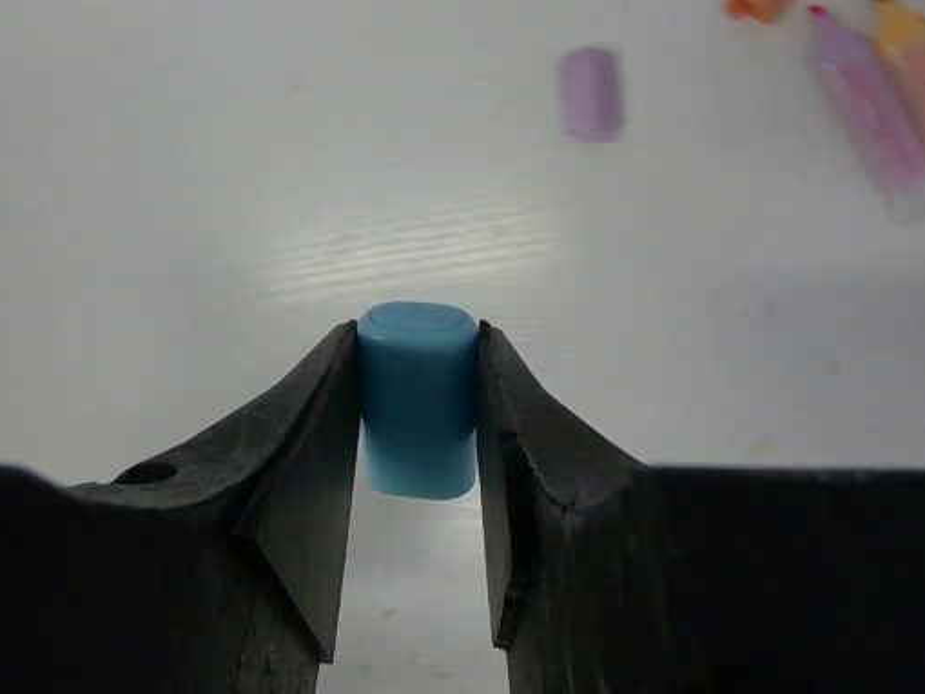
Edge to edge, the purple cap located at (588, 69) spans 2.9 centimetres.
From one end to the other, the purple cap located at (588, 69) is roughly 4.4 centimetres.
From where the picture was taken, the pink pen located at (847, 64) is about 30.1 centimetres away.
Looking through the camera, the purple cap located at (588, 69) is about 33.5 centimetres away.
